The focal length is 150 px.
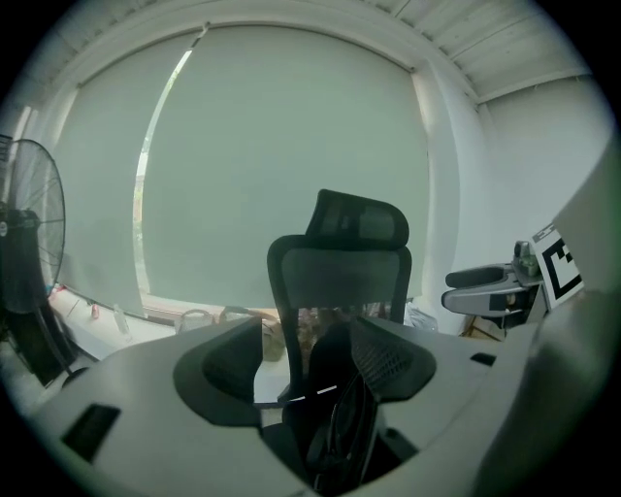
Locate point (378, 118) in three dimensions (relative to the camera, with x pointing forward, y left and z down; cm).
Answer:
(70.6, -43.3, -80.9)

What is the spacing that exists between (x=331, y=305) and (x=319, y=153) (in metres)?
0.69

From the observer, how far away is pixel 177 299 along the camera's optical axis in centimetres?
62.3

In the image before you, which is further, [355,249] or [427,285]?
[427,285]

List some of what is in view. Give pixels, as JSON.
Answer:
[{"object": "black bag", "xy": [340, 426]}]

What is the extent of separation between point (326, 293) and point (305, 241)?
18.1 centimetres

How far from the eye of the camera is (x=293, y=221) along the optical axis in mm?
691

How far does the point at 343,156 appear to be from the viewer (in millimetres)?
695

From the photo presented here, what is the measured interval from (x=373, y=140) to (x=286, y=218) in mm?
692

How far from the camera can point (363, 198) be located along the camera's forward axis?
0.48 meters

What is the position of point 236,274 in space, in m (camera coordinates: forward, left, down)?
(0.667, 0.362, 0.136)

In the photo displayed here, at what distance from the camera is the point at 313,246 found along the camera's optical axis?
1.381ft

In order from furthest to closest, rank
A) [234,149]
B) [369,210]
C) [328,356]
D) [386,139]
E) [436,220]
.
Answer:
[436,220], [386,139], [234,149], [369,210], [328,356]

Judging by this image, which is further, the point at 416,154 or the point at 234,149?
the point at 416,154

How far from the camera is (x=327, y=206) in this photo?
1.294 feet

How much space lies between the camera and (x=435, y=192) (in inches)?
33.70

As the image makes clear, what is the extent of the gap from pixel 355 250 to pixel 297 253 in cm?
19.6

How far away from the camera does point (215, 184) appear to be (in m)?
0.59
